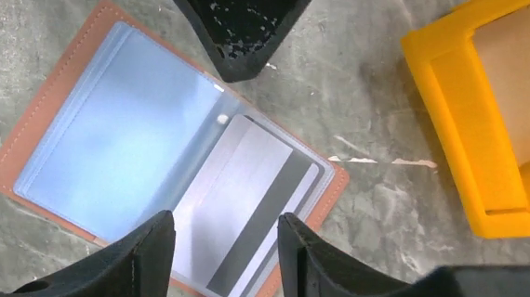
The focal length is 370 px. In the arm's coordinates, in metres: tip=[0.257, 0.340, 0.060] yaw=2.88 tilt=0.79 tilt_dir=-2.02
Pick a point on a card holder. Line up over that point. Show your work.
Card holder: pixel (125, 125)
Going straight down, the gripper lands at: (216, 194)
Gap right in the picture ≈ -0.046 m
Gap up in the picture ≈ 0.036 m
Picture right, in the arm's axes = (cos(yaw), sin(yaw)) = (cos(2.88), sin(2.88)) = (-0.966, 0.259)
Picture up, in the arm's axes = (-sin(yaw), cos(yaw)) = (-0.259, -0.966)
Move = gap right × picture right + gap up × picture up = -0.046 × (-0.966, 0.259) + 0.036 × (-0.259, -0.966) = (0.035, -0.047) m
Target = tip + move = (0.257, 0.340) + (0.035, -0.047) = (0.292, 0.293) m
Length of the move = √(0.035² + (-0.047)²) = 0.059 m
Lined up before moving (within 0.02 m)? 0.059 ≥ 0.02, so no
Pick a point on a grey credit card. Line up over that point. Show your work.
Grey credit card: pixel (254, 178)
Going straight down, the gripper lands at: (216, 194)
Gap right in the picture ≈ 0.021 m
Gap up in the picture ≈ 0.008 m
Picture right, in the arm's axes = (cos(yaw), sin(yaw)) = (cos(2.88), sin(2.88)) = (-0.966, 0.259)
Picture up, in the arm's axes = (-sin(yaw), cos(yaw)) = (-0.259, -0.966)
Move = gap right × picture right + gap up × picture up = 0.021 × (-0.966, 0.259) + 0.008 × (-0.259, -0.966) = (-0.022, -0.002) m
Target = tip + move = (0.257, 0.340) + (-0.022, -0.002) = (0.235, 0.338) m
Length of the move = √((-0.022)² + (-0.002)²) = 0.022 m
Lined up before moving (within 0.02 m)? 0.022 ≥ 0.02, so no
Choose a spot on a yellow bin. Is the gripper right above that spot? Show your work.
Yellow bin: pixel (469, 59)
Going straight down, the gripper lands at: (216, 194)
Gap right in the picture ≈ 0.113 m
Gap up in the picture ≈ 0.068 m
Picture right, in the arm's axes = (cos(yaw), sin(yaw)) = (cos(2.88), sin(2.88)) = (-0.966, 0.259)
Picture up, in the arm's axes = (-sin(yaw), cos(yaw)) = (-0.259, -0.966)
Move = gap right × picture right + gap up × picture up = 0.113 × (-0.966, 0.259) + 0.068 × (-0.259, -0.966) = (-0.127, -0.036) m
Target = tip + move = (0.257, 0.340) + (-0.127, -0.036) = (0.130, 0.304) m
Length of the move = √((-0.127)² + (-0.036)²) = 0.132 m
Lined up (within 0.02 m)? 0.132 ≥ 0.02, so no
